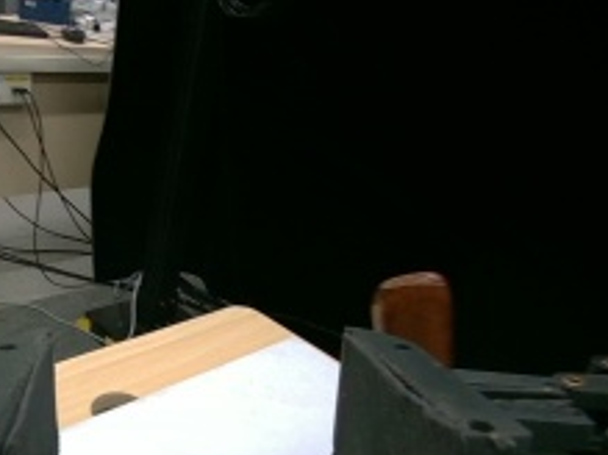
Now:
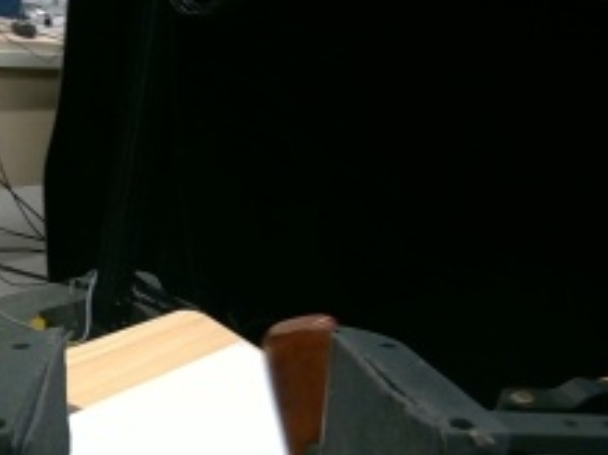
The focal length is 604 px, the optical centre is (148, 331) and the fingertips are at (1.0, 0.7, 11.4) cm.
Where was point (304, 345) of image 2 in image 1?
[413, 299]
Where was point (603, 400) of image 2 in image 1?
out of view
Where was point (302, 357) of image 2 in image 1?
[412, 310]
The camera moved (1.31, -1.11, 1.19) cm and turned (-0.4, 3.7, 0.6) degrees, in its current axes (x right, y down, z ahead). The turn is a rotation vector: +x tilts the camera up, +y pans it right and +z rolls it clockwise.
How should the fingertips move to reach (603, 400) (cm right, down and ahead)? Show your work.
Same point in image 1: out of view, so can't triangulate
Depth: about 16.2 cm
Right of the camera: about 12.4 cm
Down from the camera: about 1.9 cm
Offset = (right, down, depth) - fingertips = (12.4, 1.9, 16.2) - (1.0, 0.7, 11.4) = (11.4, 1.2, 4.8) cm
Between the fingers? no
